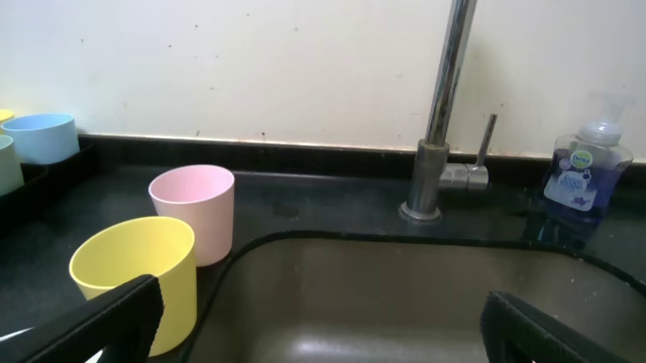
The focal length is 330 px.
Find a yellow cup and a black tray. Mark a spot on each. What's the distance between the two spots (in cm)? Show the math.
Yellow cup: at (144, 246), depth ≈ 25.5 cm
Black tray: at (50, 179), depth ≈ 39.8 cm
Difference in the image plane ≈ 20.1 cm
Depth difference = 39.8 - 25.5 = 14.3 cm
Total distance = √(difference in the image plane² + depth difference²) = √(20.1² + 14.3²) = 24.7 cm
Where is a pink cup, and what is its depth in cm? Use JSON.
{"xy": [192, 191], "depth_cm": 33.3}
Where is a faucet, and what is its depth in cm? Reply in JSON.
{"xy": [436, 174], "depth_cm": 37.4}
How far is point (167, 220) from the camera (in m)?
0.255
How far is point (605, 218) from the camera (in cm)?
41.0
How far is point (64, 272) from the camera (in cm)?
30.7
